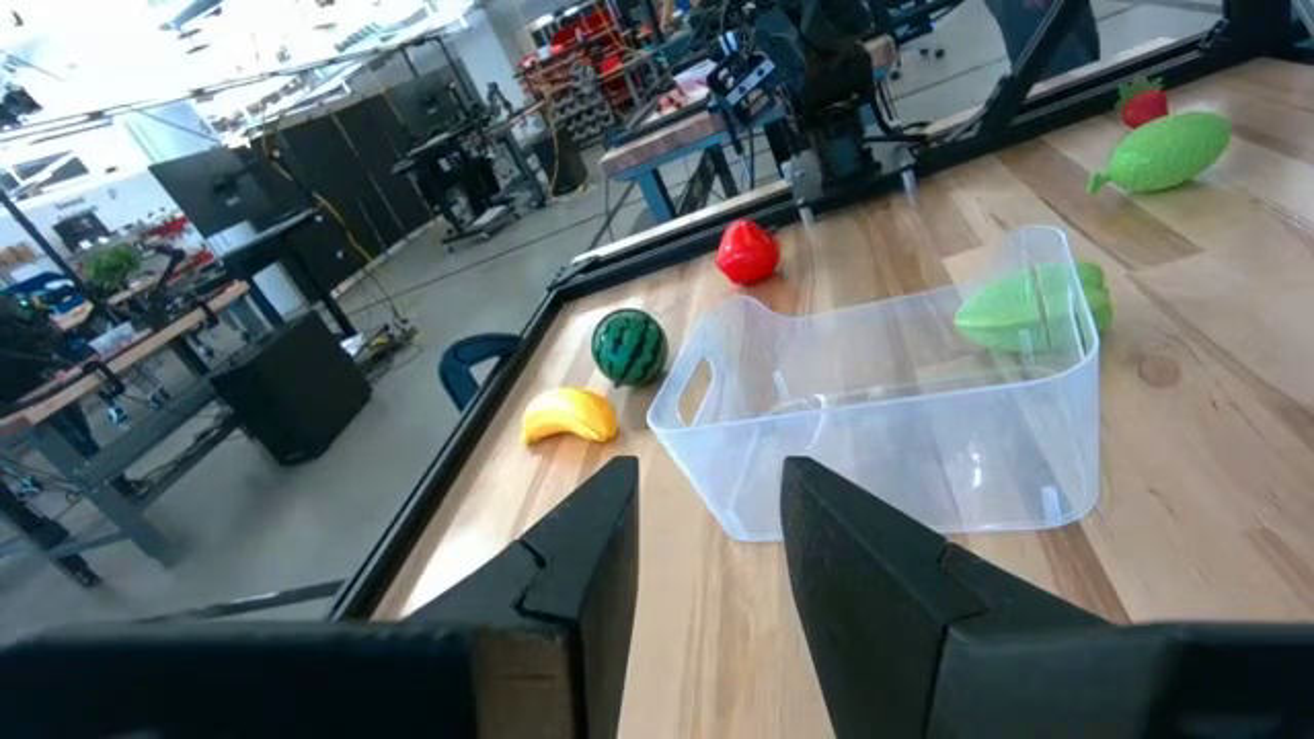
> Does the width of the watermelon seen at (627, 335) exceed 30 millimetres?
Yes.
